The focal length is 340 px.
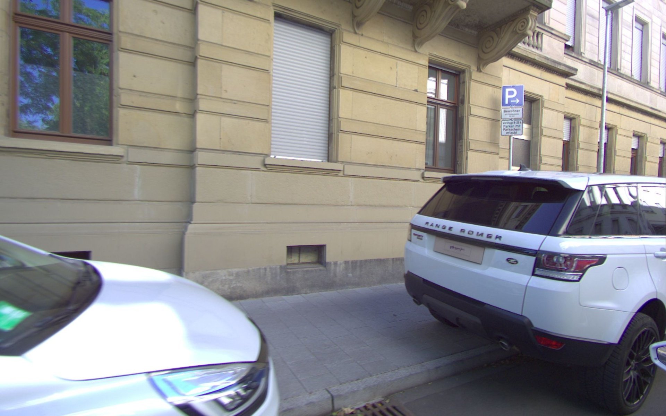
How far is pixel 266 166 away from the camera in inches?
192

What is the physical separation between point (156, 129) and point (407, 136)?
403cm

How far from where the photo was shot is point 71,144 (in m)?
4.02

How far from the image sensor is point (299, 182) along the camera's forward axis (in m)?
5.16

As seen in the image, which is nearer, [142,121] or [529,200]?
[529,200]

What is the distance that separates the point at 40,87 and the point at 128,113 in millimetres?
1094

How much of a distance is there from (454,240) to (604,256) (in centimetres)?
101

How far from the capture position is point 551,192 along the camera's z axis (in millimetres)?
2632

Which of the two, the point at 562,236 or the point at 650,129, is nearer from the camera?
the point at 562,236

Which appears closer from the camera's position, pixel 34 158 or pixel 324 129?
pixel 34 158

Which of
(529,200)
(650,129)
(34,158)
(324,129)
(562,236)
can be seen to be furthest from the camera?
(650,129)

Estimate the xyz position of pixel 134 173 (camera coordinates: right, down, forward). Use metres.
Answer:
(-2.59, -0.46, 4.40)

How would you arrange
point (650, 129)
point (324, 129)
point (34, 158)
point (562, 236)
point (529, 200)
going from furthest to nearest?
1. point (650, 129)
2. point (324, 129)
3. point (34, 158)
4. point (529, 200)
5. point (562, 236)

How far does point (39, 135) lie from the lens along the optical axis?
413 centimetres

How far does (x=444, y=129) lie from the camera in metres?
7.42

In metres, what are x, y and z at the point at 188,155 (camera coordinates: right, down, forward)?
(-2.01, -0.73, 4.66)

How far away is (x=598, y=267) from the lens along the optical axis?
2.39 meters

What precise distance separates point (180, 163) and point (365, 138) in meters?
2.88

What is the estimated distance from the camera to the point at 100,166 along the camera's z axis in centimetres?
422

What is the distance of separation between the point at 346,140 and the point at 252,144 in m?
1.56

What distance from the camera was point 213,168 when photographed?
15.1 feet

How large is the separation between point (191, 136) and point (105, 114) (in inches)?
46.7

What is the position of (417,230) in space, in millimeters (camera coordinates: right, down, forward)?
(802, 187, 3330)
